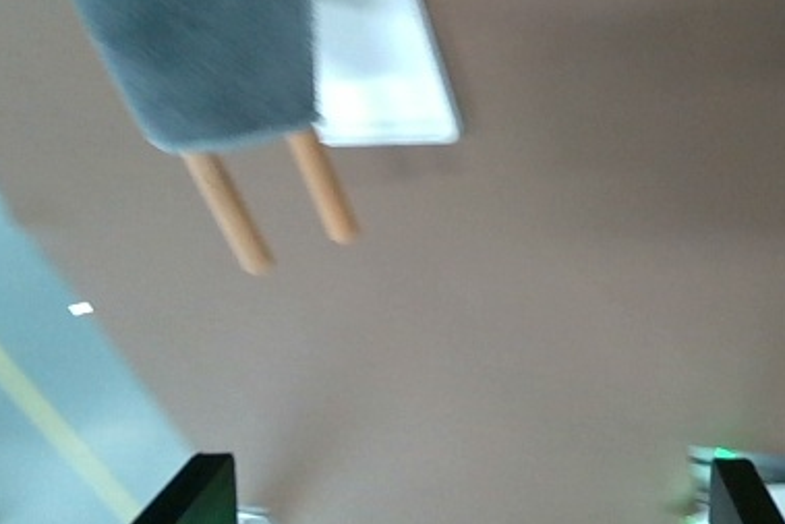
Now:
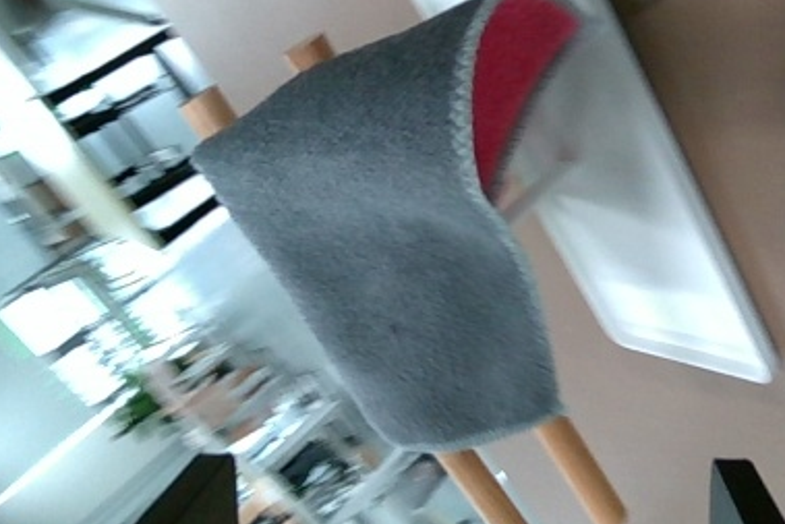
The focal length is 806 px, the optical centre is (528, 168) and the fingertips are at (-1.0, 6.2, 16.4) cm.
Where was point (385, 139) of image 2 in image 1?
out of view
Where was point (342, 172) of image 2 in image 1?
out of view
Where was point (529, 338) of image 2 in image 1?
[303, 46]
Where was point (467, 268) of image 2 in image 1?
out of view
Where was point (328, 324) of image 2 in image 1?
[123, 23]
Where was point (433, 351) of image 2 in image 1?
[225, 50]
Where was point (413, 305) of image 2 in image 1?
[214, 4]
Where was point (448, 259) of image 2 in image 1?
out of view
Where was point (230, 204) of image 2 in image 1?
out of view
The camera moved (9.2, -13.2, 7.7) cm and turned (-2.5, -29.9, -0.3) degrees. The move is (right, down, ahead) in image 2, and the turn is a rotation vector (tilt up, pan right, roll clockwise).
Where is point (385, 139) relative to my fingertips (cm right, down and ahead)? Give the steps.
In image 1: out of view, so can't triangulate
Depth by eye ≈ 22.9 cm
Right of the camera = (x - centre x) × depth / focal length = (385 - 528) × 22.9 / 806 = -4.1 cm
Down from the camera = (y - centre y) × depth / focal length = (139 - 168) × 22.9 / 806 = -0.8 cm
From the fingertips = (right, down, depth) - fingertips = (-4.1, -0.8, 22.9) - (-1.0, 6.2, 16.4) = (-3.1, -7.0, 6.5) cm
If I closed now, would that point be between the fingertips? no
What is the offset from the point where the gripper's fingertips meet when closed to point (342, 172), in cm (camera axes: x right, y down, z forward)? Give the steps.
In image 1: out of view, so can't triangulate
Depth by eye ≈ 24.2 cm
Right of the camera = (x - centre x) × depth / focal length = (342 - 528) × 24.2 / 806 = -5.6 cm
Down from the camera = (y - centre y) × depth / focal length = (172 - 168) × 24.2 / 806 = 0.1 cm
From the fingertips = (right, down, depth) - fingertips = (-5.6, 0.1, 24.2) - (-1.0, 6.2, 16.4) = (-4.6, -6.1, 7.8) cm
If I closed now, would that point be between the fingertips? no
